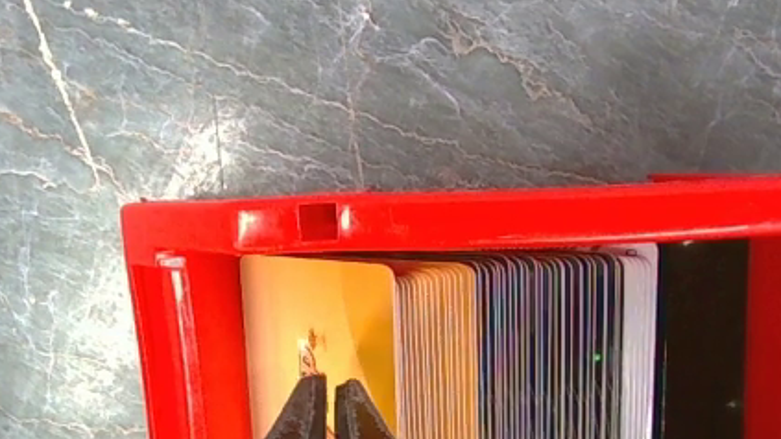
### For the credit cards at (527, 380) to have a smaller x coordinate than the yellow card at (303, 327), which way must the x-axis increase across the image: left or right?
Left

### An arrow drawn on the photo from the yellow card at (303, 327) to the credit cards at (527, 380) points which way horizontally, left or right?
Right

